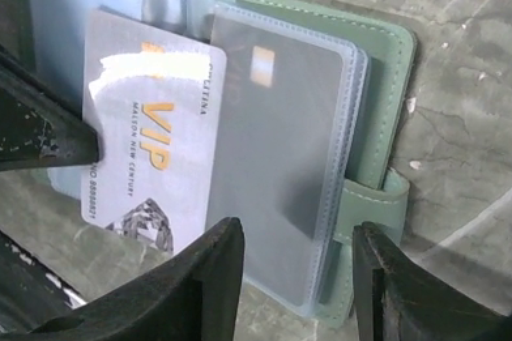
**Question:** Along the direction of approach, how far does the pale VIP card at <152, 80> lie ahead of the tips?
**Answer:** 0.051 meters

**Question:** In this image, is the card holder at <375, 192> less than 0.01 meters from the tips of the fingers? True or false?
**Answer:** false

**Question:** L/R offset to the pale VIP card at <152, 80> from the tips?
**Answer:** 0.053 meters to the left

